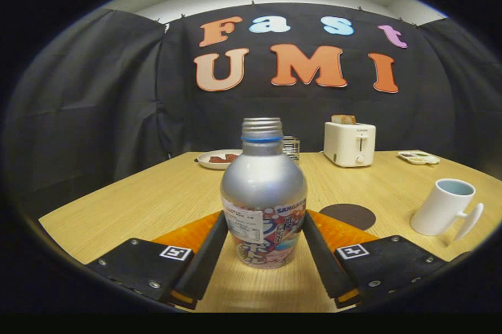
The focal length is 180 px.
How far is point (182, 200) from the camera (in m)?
0.345
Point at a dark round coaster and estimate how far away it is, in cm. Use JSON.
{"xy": [352, 214], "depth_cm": 26.9}
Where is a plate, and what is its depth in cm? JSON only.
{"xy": [219, 166], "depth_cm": 54.9}
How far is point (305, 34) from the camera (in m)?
0.724
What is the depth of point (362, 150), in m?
0.502
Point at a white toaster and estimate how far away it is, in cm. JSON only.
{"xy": [350, 139], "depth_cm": 50.6}
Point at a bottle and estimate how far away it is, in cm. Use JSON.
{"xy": [263, 183], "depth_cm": 11.8}
